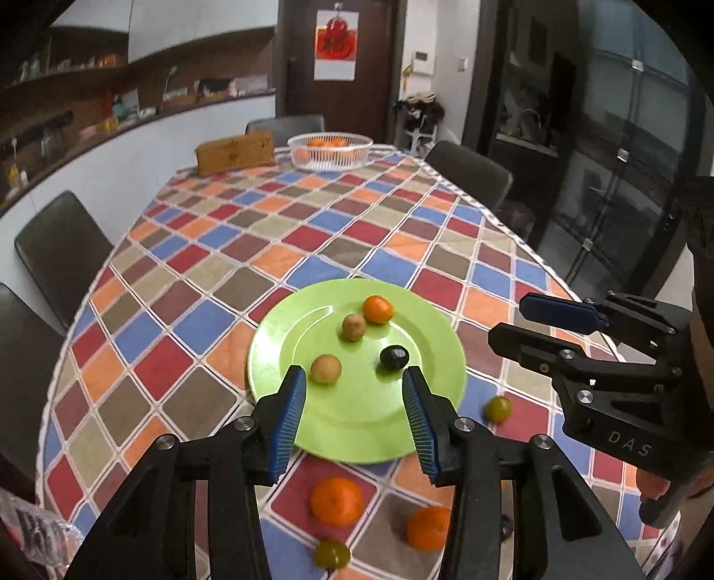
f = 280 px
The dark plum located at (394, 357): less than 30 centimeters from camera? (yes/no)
Yes.
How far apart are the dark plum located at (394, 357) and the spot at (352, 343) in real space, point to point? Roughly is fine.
5 centimeters.
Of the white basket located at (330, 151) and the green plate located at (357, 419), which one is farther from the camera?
The white basket.
